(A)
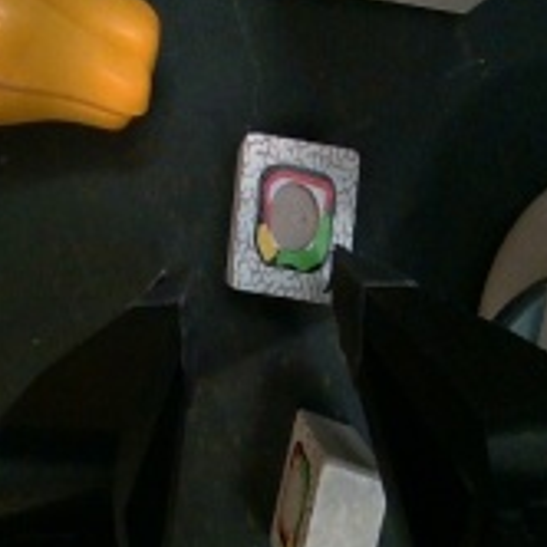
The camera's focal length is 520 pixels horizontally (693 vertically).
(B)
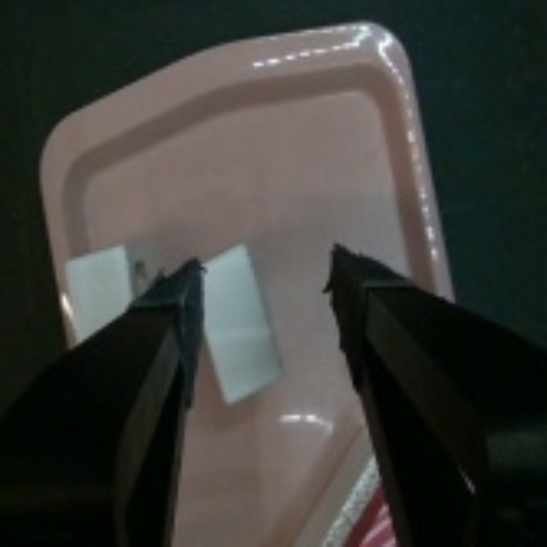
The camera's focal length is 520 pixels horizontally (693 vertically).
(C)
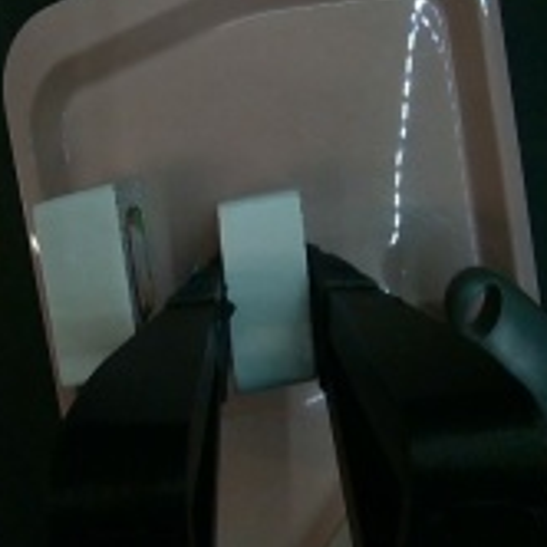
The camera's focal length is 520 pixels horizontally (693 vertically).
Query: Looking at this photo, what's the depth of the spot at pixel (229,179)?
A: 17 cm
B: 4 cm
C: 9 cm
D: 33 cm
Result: A
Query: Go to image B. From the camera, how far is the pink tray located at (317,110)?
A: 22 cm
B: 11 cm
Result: A
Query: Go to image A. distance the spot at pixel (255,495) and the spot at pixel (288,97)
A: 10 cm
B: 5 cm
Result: A
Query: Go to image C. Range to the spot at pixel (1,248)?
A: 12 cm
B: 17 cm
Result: B
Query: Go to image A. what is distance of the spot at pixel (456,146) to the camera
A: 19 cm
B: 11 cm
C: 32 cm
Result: A
